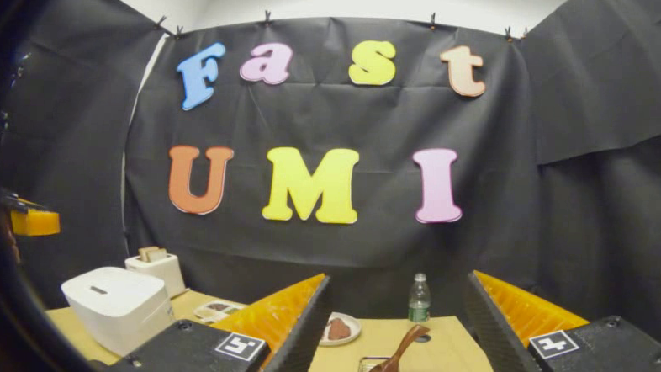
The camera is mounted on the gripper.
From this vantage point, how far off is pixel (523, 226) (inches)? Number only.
33.5
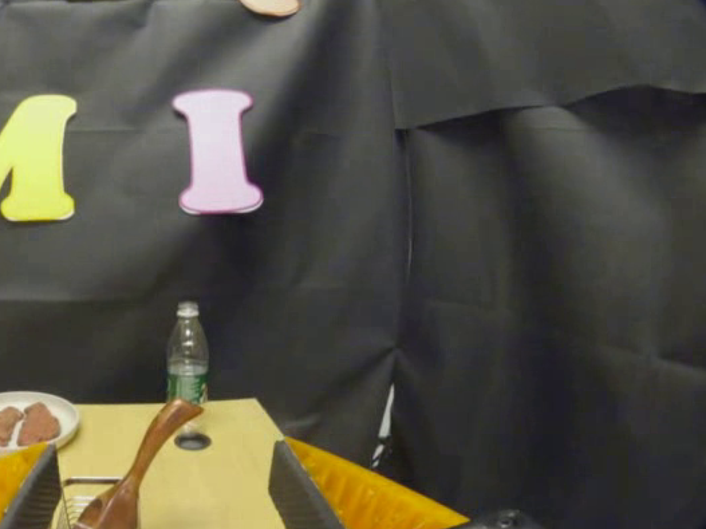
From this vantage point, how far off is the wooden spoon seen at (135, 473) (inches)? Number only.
11.8
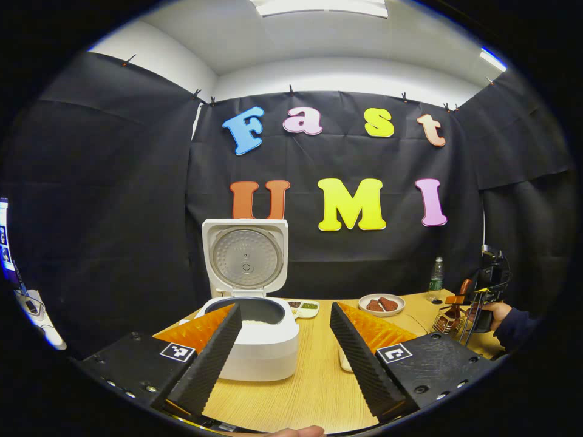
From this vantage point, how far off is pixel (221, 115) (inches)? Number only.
38.9
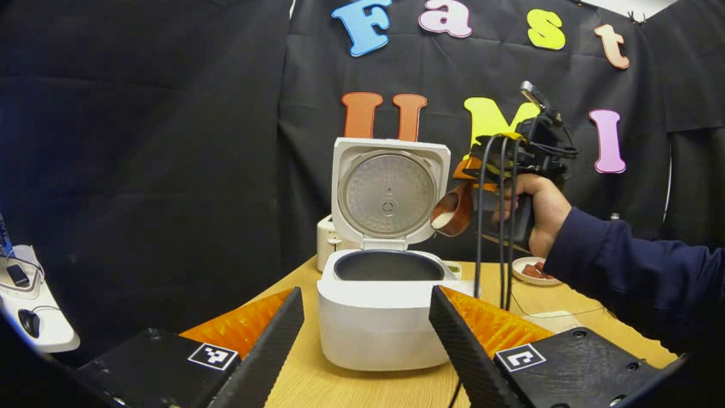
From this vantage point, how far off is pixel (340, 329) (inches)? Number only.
11.5
